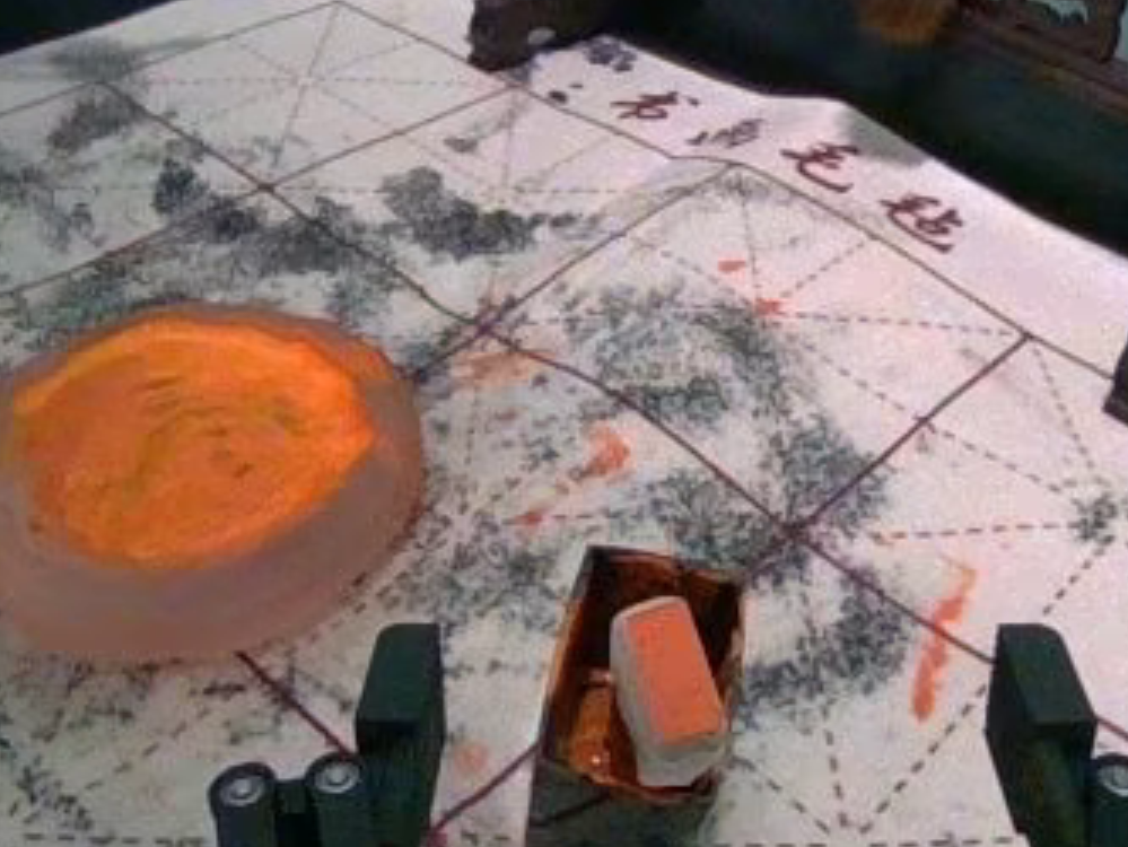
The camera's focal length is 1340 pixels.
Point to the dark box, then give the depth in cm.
(611, 828), 19.6 cm

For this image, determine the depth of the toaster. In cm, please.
I can't find the toaster in this picture.

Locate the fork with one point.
This image doesn't seem to have a fork in it.

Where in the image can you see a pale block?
(689, 726)

